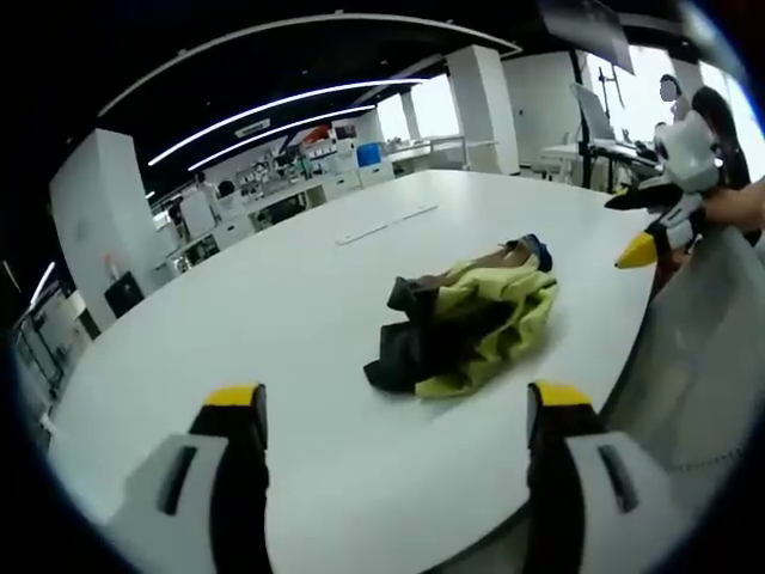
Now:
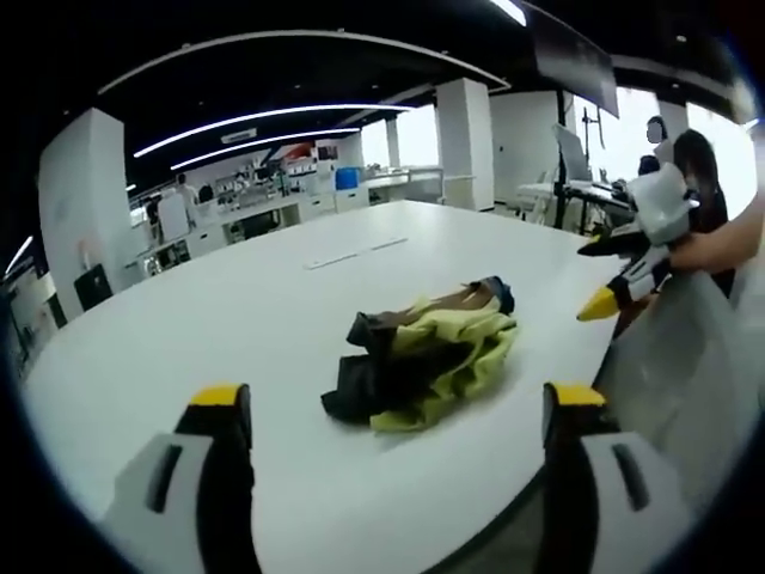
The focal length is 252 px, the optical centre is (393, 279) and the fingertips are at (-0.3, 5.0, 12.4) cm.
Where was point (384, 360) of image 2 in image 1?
[427, 324]
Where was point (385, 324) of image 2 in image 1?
[426, 287]
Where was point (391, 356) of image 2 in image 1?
[434, 320]
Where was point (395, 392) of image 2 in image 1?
[440, 357]
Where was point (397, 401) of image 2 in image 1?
[442, 365]
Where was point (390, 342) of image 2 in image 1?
[432, 305]
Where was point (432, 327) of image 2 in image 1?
[473, 286]
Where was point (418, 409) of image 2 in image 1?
[464, 373]
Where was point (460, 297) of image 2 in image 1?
[499, 256]
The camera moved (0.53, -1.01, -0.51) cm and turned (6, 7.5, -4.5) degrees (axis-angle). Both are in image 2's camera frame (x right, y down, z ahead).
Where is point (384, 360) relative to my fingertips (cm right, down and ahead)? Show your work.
Match in image 1: (427, 324)
Lens distortion: small
With the camera's turn undone = (427, 324) rotated by (-6, -7.5, 4.5) degrees = (390, 353)
Shift in y = 353 − 360 = -7 px, too small to triangulate
Depth by eye ≈ 20.2 cm
Right of the camera ≈ -0.8 cm
Down from the camera ≈ 6.7 cm
Offset = (right, down, depth) − fingertips = (-0.8, 6.7, 20.2) − (-0.3, 5.0, 12.4) = (-0.5, 1.7, 7.8) cm
Would closing now pinch that exact spot? no
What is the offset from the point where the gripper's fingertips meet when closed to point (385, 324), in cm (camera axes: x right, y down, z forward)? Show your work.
Match in image 1: (426, 287)
Lens distortion: small
With the camera's turn undone = (426, 287) rotated by (-6, -7.5, 4.5) degrees = (391, 315)
Shift in y = 315 − 324 = -9 px, too small to triangulate
Depth by eye ≈ 22.1 cm
Right of the camera = (x − centre x) × depth / focal length = (385 − 393) × 22.1 / 252 = -0.7 cm
Down from the camera = (y − centre y) × depth / focal length = (324 − 279) × 22.1 / 252 = 3.9 cm
Offset = (right, down, depth) − fingertips = (-0.7, 3.9, 22.1) − (-0.3, 5.0, 12.4) = (-0.4, -1.1, 9.7) cm
Would closing now pinch that exact spot? no
